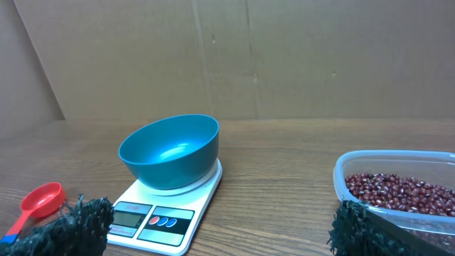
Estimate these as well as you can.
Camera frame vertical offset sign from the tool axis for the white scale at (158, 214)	down
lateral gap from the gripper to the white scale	10.0 centimetres to the left
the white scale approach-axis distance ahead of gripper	18.3 centimetres
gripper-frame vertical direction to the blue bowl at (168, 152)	down
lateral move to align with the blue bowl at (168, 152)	11.6 centimetres to the left
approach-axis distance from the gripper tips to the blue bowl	32.2 centimetres
